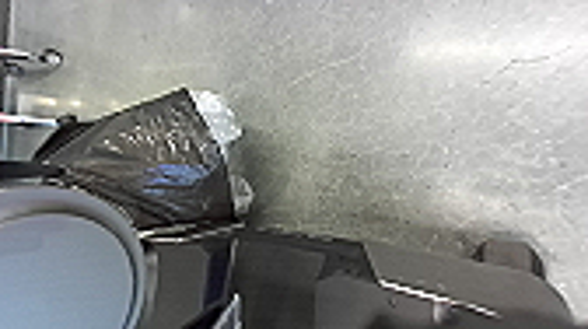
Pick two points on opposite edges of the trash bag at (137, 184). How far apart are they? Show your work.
True span: about 20.5 cm
Opposite edges: (117, 115), (149, 226)
Span in the image = sqrt((149 - 117)^2 + (226 - 115)^2) = 116 px
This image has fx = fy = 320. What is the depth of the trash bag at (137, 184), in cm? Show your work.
Depth = focal length * true span / span in the image = 320 * 20.5 / 116 = 56.6 cm
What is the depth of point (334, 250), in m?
0.440
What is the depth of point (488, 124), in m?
0.510
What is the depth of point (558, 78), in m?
0.463
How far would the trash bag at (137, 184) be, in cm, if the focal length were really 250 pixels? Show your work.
Depth = focal length * true span / span in the image = 250 * 20.5 / 116 = 44.2 cm
